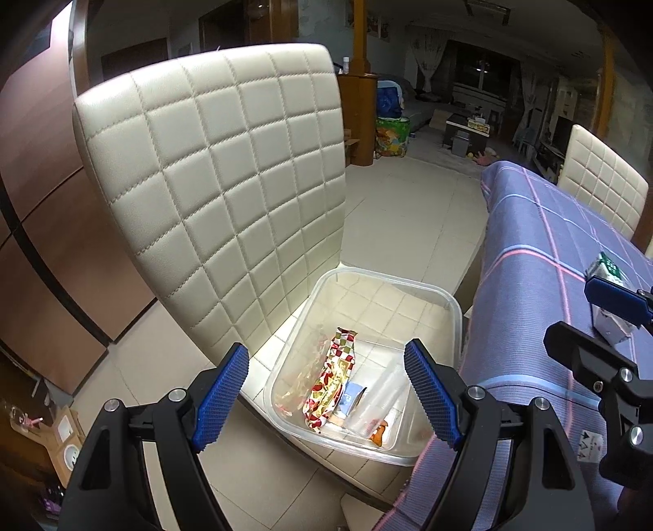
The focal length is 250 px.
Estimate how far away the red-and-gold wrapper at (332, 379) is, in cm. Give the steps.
Physical span ≈ 5.1 cm
Opposite edges: (319, 374), (346, 385)
Span in the image = √((346 − 319)² + (385 − 374)²) = 29 px
Depth = focal length × physical span / span in the image = 250 × 5.1 / 29 = 44.0 cm
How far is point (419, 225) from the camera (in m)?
1.530
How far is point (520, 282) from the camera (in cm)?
19.6
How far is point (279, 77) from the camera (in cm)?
26.0
